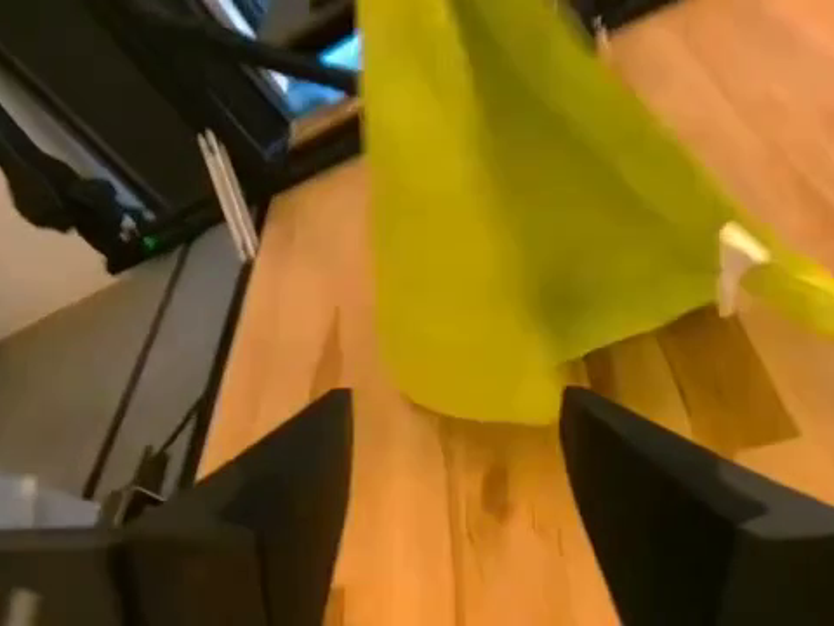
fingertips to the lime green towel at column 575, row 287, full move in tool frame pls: right 8.0 cm, down 3.7 cm, forward 19.5 cm
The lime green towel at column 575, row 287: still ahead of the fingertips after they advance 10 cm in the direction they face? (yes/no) yes
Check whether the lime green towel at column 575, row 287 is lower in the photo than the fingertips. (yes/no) no
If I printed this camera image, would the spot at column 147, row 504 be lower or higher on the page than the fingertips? lower
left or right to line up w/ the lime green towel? right
